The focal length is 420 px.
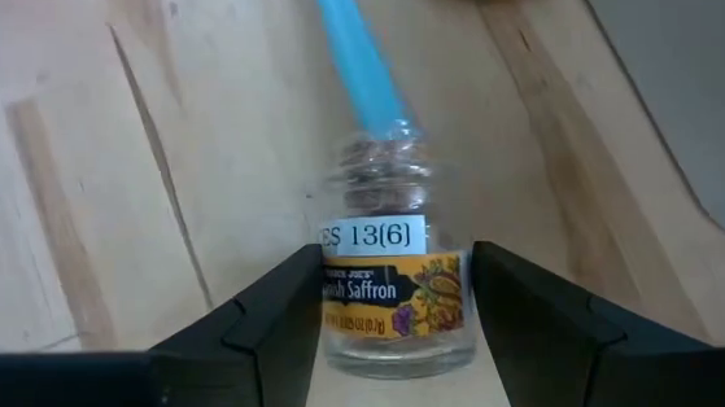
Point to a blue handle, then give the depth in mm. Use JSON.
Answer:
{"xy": [357, 60], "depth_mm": 135}

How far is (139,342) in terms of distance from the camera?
139mm

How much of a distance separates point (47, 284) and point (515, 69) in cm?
17.2

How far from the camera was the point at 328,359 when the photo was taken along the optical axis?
0.339 ft

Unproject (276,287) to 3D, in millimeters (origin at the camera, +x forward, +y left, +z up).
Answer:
(80, 16, -16)

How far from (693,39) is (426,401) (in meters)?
0.148

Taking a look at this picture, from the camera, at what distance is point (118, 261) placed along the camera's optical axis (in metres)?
0.141

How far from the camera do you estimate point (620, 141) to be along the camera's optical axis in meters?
0.138

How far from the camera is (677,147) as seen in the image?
13.4 centimetres

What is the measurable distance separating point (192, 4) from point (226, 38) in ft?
0.057

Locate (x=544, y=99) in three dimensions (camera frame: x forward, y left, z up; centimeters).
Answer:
(14.0, -6.1, 3.5)

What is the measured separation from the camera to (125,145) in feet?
0.469

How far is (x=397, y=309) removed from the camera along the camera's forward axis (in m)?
0.094

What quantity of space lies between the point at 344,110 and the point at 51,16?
0.358ft

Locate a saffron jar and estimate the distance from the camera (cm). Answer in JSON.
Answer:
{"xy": [394, 293], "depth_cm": 9.4}

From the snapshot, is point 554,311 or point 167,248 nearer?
point 554,311

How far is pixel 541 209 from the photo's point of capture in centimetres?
13.8

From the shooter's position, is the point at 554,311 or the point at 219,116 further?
the point at 219,116
